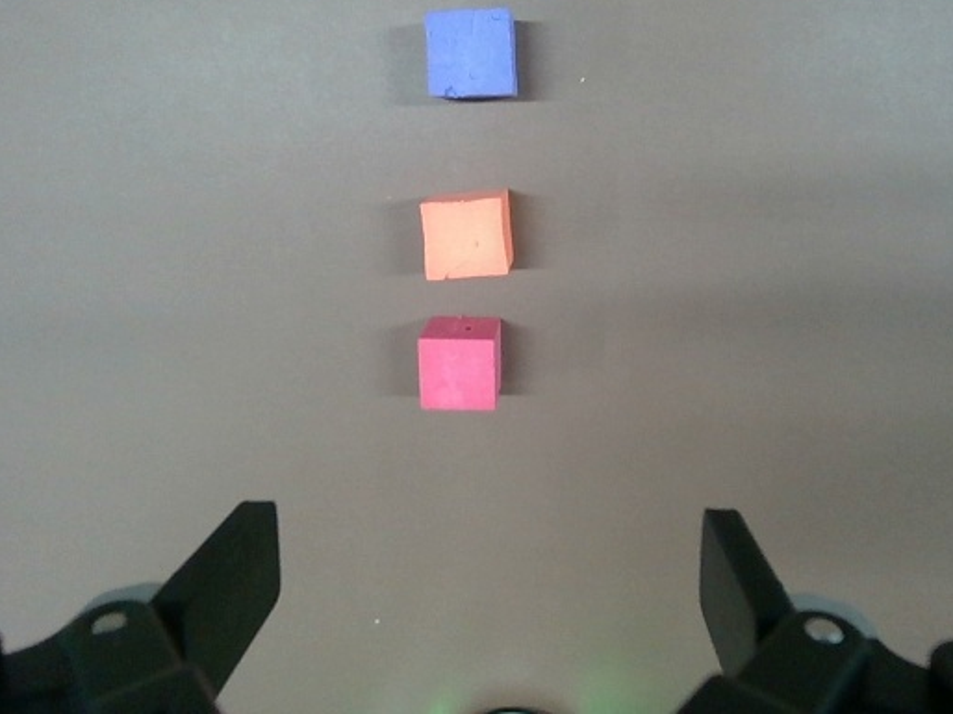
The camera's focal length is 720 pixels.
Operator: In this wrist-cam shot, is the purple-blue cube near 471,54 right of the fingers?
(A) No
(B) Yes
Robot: (A)
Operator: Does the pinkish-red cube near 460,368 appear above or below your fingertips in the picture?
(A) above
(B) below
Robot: (A)
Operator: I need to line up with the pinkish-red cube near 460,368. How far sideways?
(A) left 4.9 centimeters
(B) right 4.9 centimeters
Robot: (A)
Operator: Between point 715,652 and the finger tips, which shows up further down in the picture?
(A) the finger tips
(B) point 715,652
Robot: (B)
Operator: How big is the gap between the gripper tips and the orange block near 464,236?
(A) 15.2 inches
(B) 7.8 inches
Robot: (A)
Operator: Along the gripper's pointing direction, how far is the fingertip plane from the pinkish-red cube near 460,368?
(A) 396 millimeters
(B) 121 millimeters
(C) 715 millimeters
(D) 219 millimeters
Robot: (A)
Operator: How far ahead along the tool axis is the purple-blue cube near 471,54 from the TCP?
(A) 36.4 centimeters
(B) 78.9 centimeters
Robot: (A)
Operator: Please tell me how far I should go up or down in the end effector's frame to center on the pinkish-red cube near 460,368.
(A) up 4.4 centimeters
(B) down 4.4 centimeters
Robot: (B)
